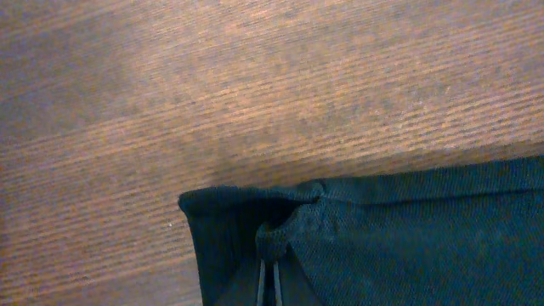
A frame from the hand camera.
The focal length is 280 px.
Depth to the spot at [127, 13], please. Report lengths in inches. Answer: ~5.2 inches
how far is the spot at [459, 218] from the spot at [163, 179] in real life
Report lengths in inches. Answer: ~4.6 inches
Estimate how far the spot at [248, 65] lies from the spot at [369, 37] in the physical scene. Report lengths in inches. Answer: ~2.1 inches
Q: distance between the spot at [127, 13] and the spot at [42, 251]? Report lengths in inches. Answer: ~4.5 inches
Report the depth value at the spot at [248, 65]. Report lengths in inches. Answer: ~4.8 inches
